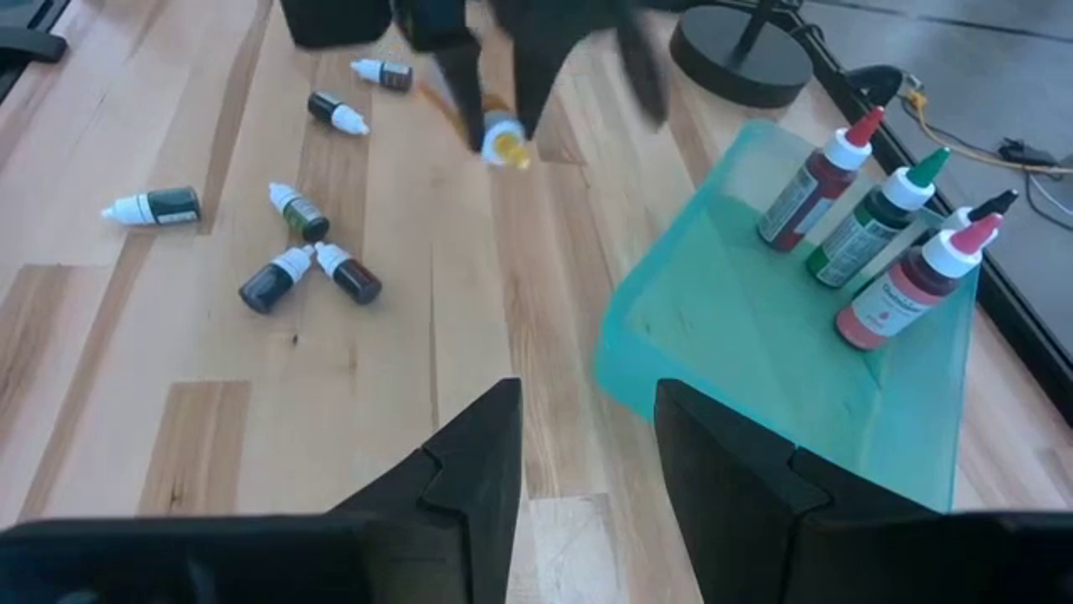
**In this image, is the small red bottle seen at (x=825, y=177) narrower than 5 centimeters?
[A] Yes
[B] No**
A

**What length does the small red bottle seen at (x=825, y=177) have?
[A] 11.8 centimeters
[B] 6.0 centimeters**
A

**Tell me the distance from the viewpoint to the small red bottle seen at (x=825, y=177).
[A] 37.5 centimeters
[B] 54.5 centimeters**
A

